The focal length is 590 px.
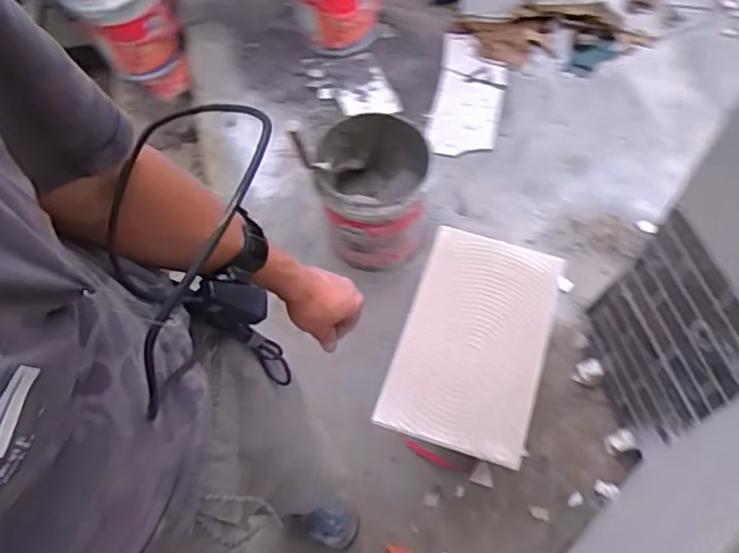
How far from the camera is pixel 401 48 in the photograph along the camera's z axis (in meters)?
2.18

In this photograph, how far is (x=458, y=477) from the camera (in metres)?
1.42

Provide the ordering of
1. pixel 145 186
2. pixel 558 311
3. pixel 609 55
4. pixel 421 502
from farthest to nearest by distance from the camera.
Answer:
pixel 609 55, pixel 558 311, pixel 421 502, pixel 145 186

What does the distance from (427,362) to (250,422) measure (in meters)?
0.65

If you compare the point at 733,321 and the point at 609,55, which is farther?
the point at 609,55

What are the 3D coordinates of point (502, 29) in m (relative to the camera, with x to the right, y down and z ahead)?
(0.502, -0.924, 2.173)

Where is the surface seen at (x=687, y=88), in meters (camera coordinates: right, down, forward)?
(1.112, -0.655, 1.971)

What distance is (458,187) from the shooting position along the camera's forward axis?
185.8 cm

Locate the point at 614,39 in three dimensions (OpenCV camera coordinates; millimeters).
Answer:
(921, -887, 2141)

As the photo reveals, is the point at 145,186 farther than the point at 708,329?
No

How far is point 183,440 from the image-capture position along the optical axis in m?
0.47

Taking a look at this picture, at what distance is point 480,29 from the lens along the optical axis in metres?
2.18

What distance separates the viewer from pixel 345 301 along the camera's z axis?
2.221ft

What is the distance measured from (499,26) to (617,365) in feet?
4.62

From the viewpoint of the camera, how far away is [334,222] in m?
1.51

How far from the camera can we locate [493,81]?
203.8cm

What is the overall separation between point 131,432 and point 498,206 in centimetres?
159.4

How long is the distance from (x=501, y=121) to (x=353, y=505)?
1.30 metres

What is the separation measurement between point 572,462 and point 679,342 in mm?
463

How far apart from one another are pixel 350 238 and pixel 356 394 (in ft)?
1.35

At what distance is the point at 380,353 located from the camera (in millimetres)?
1578

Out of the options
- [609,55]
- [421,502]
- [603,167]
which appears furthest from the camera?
[609,55]
